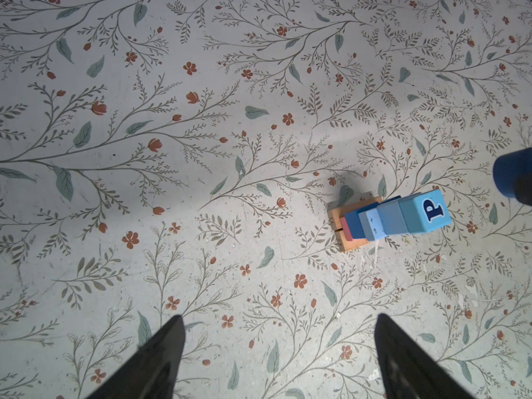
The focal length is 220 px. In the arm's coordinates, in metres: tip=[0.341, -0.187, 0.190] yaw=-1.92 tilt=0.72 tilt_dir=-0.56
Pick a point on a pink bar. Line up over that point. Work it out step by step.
Pink bar: at (346, 230)
Where the gripper would land: (250, 283)
Offset right in the image ≈ 0.115 m
Offset up in the image ≈ 0.057 m
Image right, in the arm's axes = (cos(yaw), sin(yaw)) = (cos(-1.92), sin(-1.92)) = (-0.342, -0.940)
Image up, in the arm's axes = (-sin(yaw), cos(yaw)) = (0.940, -0.342)
Move = offset right × image right + offset up × image up = 0.115 × (-0.342, -0.940) + 0.057 × (0.940, -0.342) = (0.014, -0.128) m
Target = tip + move = (0.341, -0.187) + (0.014, -0.128) = (0.355, -0.315) m
Length of the move = √(0.014² + (-0.128)²) = 0.129 m
Lined up before moving (within 0.02 m)? 0.129 ≥ 0.02, so no
